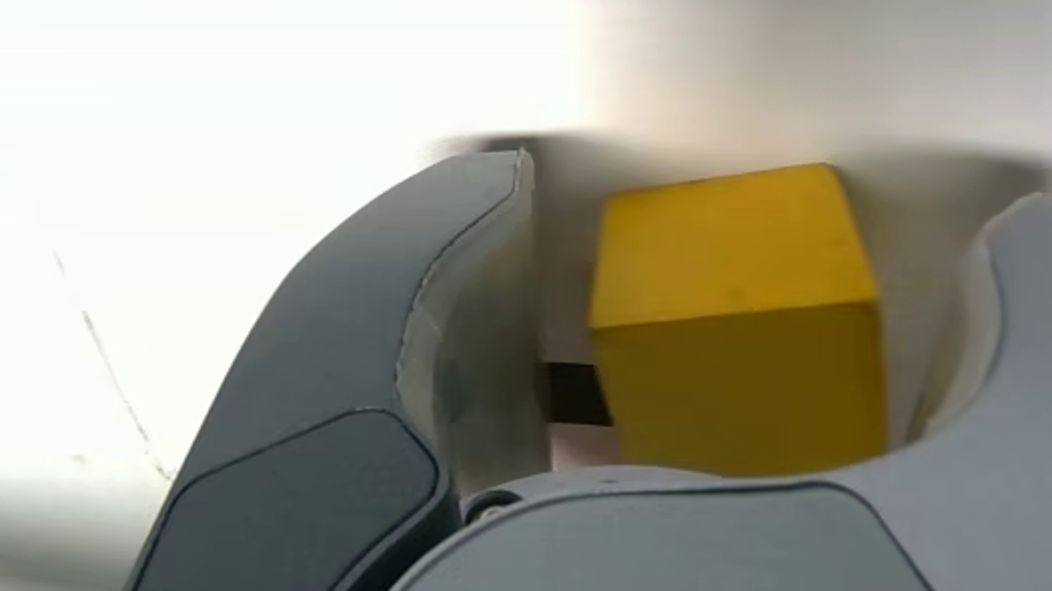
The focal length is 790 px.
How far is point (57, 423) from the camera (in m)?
0.211
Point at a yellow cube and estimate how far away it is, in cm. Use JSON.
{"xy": [738, 321], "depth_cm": 10.9}
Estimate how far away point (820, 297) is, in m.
0.107
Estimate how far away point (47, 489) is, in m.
0.229
